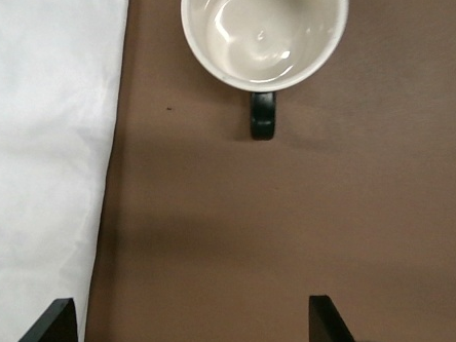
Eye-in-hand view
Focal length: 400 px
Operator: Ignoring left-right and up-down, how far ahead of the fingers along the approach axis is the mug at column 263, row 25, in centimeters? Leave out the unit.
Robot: 15.3
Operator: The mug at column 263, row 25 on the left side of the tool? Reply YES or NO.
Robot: NO
